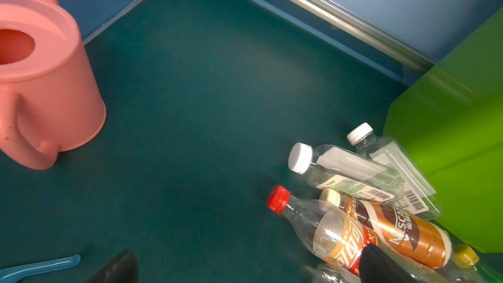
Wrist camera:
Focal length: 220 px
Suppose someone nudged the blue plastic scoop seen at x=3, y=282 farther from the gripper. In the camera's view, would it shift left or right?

Left.

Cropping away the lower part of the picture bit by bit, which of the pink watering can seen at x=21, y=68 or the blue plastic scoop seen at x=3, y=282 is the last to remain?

The pink watering can.

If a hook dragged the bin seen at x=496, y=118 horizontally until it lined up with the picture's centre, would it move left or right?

Left.

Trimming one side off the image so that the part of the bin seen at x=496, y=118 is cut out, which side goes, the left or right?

Right.

